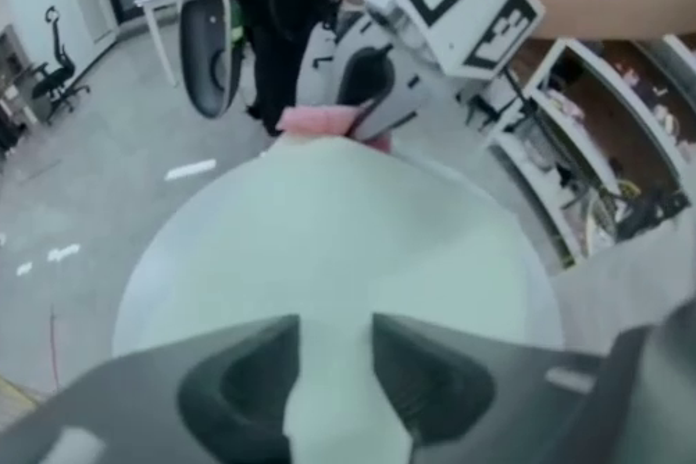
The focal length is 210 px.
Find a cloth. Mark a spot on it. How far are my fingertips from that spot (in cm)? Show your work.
Where the fingertips would meet: at (348, 311), depth ≈ 11.0 cm
Cloth: at (314, 122), depth ≈ 17.0 cm
Ahead = object depth − fingertip depth = 17.0 − 11.0 = 6.0 cm
Right of the fingertips ≈ -2.5 cm
Down from the fingertips ≈ -13.2 cm
Distance = √(ahead² + right² + down²) = √(6.0² + (-2.5)² + (-13.2)²) = 14.7 cm
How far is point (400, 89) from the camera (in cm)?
14.2
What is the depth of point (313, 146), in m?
0.168
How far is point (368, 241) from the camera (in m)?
0.144
